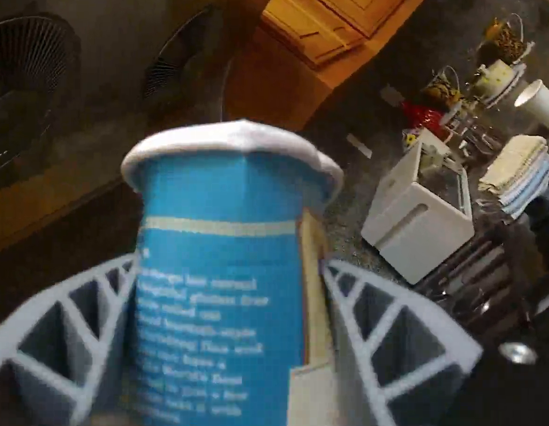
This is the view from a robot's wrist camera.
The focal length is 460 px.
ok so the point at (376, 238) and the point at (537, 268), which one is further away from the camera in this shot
the point at (376, 238)
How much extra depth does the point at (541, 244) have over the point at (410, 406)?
67.2 cm
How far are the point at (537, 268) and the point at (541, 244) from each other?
4.4 cm
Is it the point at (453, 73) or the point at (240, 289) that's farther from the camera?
the point at (453, 73)
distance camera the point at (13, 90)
41.6 cm
